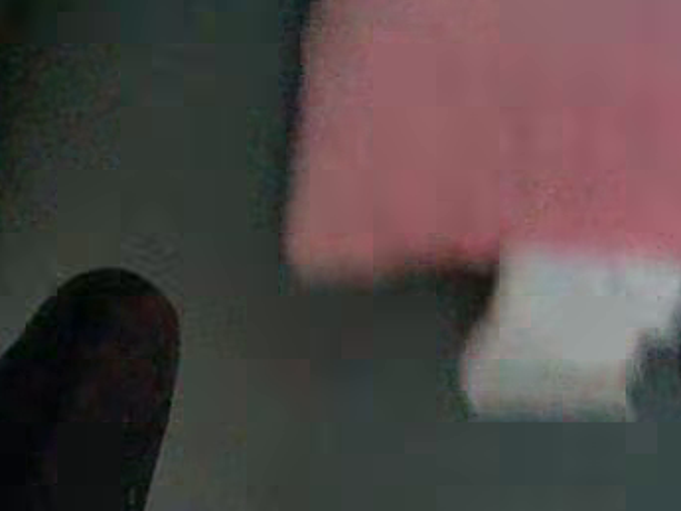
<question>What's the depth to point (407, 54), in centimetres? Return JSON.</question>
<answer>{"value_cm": 20.9}</answer>
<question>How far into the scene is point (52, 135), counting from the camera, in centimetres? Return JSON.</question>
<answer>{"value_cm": 22.9}</answer>
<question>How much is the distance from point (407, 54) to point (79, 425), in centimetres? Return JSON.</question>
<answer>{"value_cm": 15.8}</answer>
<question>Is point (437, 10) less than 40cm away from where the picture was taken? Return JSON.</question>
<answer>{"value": true}</answer>
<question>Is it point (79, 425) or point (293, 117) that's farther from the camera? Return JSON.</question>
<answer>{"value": "point (293, 117)"}</answer>
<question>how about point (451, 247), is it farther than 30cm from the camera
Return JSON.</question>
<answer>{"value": false}</answer>
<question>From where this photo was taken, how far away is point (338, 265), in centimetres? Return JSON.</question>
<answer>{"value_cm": 22.3}</answer>
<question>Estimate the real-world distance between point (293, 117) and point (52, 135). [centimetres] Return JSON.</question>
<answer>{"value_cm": 6.8}</answer>
